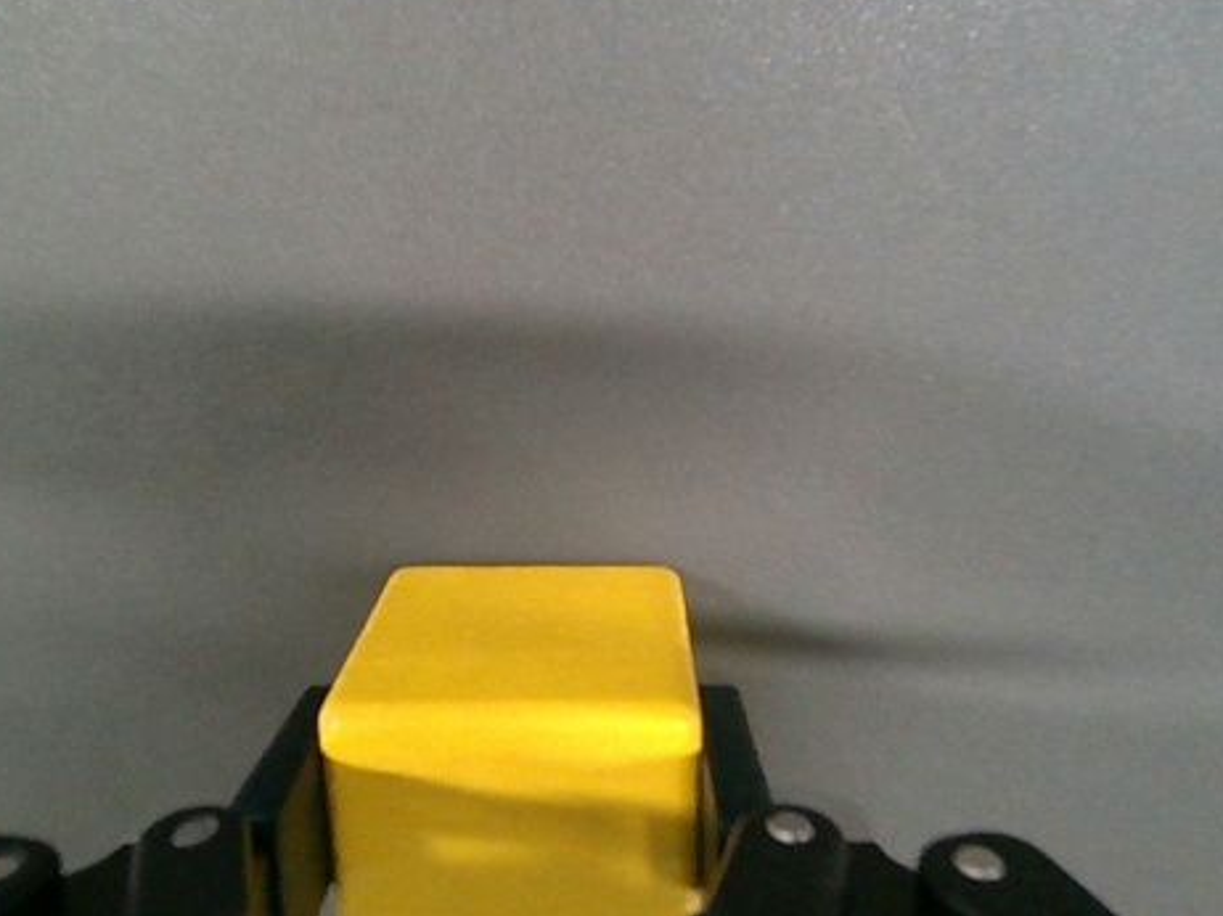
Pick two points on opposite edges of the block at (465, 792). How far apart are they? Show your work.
True size ≈ 4.9 cm
Endpoints: (326, 792), (705, 792)
Apparent size = 705 − 326 = 379 px
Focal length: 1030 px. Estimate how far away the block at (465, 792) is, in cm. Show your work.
Depth = focal length × true size / apparent size = 1030 × 4.9 / 379 = 13.3 cm
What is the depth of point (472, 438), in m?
0.174
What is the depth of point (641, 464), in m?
0.173
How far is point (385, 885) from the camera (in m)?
0.134
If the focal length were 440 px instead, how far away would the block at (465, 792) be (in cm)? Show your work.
Depth = focal length × true size / apparent size = 440 × 4.9 / 379 = 5.7 cm
